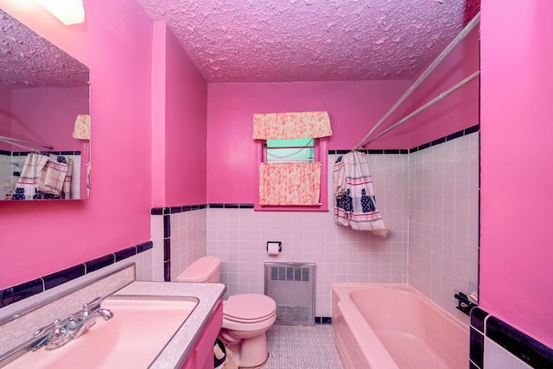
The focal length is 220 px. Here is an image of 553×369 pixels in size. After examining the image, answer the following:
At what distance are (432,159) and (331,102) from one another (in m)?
1.04

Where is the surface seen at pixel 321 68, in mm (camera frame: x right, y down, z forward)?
(413, -1054, 1972)

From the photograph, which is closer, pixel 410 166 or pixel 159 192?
pixel 159 192

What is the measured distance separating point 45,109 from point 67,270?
24.2 inches

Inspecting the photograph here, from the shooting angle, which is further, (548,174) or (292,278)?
(292,278)

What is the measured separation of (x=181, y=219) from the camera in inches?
65.3

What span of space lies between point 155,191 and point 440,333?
2.22m

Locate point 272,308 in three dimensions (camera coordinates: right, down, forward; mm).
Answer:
(-30, 954, 1661)

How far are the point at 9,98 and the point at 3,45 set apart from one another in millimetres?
157

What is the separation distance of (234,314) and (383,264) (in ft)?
4.84

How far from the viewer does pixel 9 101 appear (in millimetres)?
682

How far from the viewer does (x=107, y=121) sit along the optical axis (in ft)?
3.46

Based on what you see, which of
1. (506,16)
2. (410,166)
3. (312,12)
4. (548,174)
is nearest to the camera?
(548,174)

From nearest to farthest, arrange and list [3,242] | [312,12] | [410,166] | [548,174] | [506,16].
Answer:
[548,174], [506,16], [3,242], [312,12], [410,166]

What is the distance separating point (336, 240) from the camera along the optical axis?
2152 mm

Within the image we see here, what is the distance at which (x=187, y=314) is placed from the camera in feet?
3.01

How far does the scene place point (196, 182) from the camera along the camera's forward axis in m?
1.96

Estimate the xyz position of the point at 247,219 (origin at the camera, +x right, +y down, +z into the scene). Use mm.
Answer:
(-295, 361, 2207)

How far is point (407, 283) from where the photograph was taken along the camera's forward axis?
212 centimetres

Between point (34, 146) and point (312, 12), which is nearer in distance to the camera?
point (34, 146)

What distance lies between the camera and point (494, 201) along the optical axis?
0.55 meters

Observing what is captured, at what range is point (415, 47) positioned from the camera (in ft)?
5.60

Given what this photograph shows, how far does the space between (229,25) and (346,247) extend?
82.4 inches
